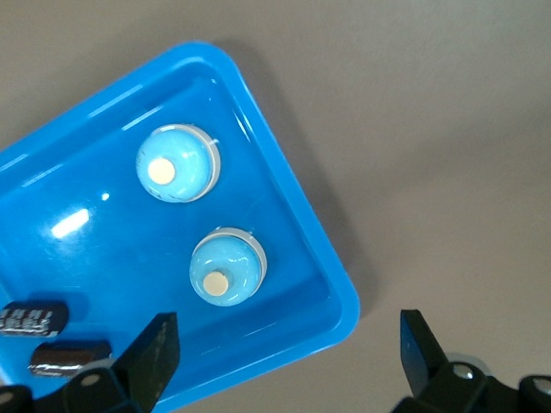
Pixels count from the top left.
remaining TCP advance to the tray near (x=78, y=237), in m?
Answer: About 0.179 m along the axis.
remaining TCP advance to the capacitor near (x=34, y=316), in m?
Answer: About 0.162 m along the axis.
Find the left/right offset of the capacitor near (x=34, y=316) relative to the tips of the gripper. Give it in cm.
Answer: 23.6 cm to the left to line up with the capacitor near (x=34, y=316).
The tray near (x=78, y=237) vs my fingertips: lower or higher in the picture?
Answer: The tray near (x=78, y=237) is higher in the picture.
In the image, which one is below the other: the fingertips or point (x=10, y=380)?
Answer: In the image, point (x=10, y=380) is below the fingertips.
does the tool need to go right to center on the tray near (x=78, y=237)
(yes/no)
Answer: No
